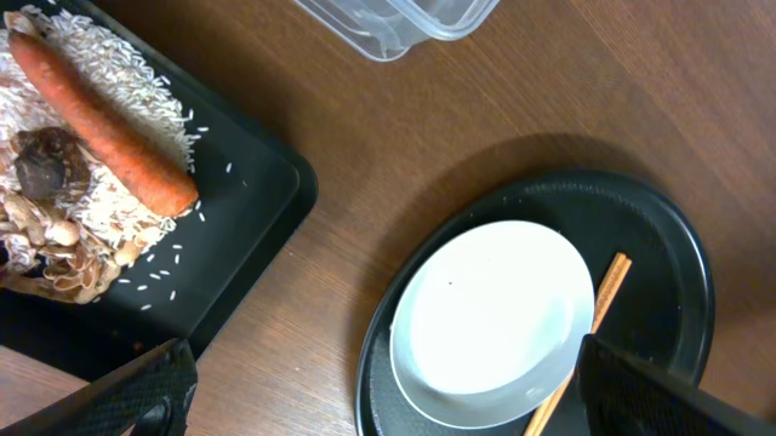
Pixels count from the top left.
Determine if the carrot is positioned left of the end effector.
Yes.
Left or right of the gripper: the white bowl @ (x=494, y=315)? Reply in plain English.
The answer is right.
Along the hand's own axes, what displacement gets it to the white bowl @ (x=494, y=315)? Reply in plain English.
The gripper should go 9.2cm right, 15.4cm down and 20.1cm forward.
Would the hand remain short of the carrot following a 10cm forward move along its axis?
Yes.
